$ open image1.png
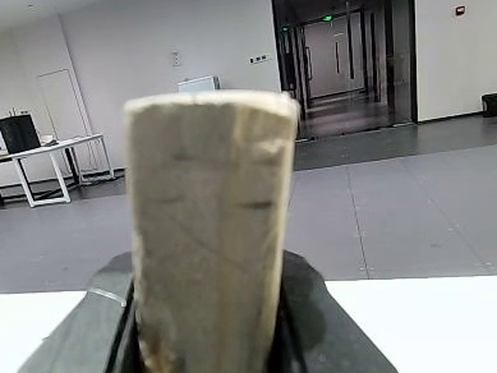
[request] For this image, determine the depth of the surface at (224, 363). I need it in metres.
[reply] That's 0.062 m.
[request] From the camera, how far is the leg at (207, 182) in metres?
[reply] 0.059 m, roughly.
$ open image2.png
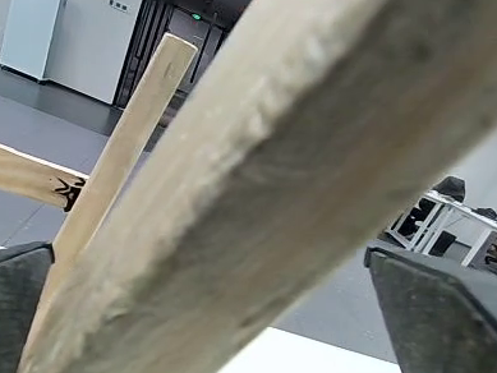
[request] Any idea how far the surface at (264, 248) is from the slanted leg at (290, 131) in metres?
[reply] The distance is about 0.019 m.
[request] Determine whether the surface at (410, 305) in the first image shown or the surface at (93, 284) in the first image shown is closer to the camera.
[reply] The surface at (93, 284) in the first image shown is closer to the camera.
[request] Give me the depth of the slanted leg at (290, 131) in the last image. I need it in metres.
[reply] 0.055 m.
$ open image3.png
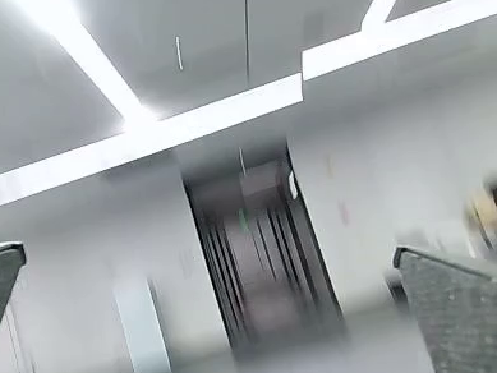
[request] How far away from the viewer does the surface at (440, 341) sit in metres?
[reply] About 0.077 m from the camera.
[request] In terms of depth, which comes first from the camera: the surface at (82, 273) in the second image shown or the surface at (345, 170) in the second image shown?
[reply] The surface at (345, 170) in the second image shown is the nearer one.
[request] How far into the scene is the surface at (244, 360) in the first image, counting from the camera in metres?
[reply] That's 0.062 m.
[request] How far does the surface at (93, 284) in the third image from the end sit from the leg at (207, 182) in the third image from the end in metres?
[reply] The distance is about 0.030 m.
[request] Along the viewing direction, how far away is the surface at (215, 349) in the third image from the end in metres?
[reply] Somewhere near 0.061 m.
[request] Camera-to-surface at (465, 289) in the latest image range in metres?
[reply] Approximately 0.070 m.
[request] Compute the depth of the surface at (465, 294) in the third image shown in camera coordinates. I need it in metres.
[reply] Around 0.070 m.
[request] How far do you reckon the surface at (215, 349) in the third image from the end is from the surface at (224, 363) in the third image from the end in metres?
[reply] My estimate is 0.003 m.
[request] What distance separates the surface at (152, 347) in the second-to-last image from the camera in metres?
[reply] The depth is 0.062 m.
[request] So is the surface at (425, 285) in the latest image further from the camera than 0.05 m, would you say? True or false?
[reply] true
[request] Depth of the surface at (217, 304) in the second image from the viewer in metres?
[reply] 0.065 m, roughly.
